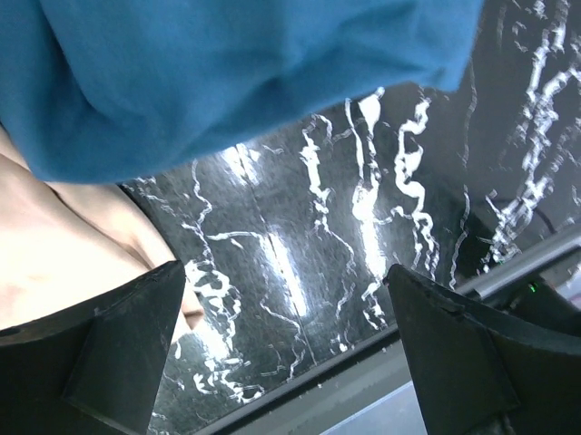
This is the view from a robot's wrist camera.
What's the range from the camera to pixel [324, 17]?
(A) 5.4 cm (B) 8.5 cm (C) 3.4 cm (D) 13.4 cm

D

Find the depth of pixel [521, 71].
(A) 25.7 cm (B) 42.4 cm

A

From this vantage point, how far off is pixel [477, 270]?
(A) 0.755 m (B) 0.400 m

B

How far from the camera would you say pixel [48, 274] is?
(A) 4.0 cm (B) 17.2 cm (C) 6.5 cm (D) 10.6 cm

B

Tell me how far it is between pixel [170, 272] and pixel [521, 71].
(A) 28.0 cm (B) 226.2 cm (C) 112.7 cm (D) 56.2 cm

A

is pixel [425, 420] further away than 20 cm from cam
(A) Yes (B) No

B

